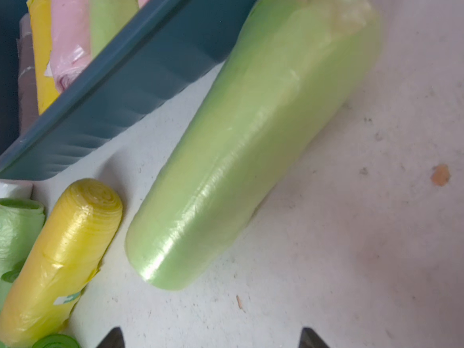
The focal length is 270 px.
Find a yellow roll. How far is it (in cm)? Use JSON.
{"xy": [79, 231], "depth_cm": 20.1}
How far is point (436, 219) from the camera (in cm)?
10.6
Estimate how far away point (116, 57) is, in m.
0.133
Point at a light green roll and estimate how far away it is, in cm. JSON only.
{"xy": [309, 44], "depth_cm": 10.1}
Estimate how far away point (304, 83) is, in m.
0.104
